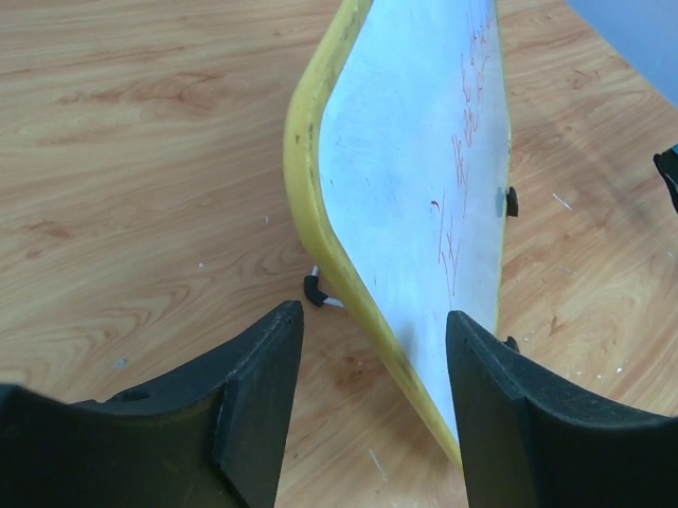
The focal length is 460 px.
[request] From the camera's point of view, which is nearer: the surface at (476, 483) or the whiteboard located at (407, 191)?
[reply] surface at (476, 483)
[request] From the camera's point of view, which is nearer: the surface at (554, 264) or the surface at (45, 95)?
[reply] surface at (45, 95)
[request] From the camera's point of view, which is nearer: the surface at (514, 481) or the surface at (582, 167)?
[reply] surface at (514, 481)
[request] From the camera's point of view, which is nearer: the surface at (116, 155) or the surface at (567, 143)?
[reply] surface at (116, 155)
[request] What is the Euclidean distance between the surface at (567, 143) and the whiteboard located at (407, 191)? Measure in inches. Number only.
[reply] 18.9
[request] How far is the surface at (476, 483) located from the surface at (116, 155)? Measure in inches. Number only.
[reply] 13.7
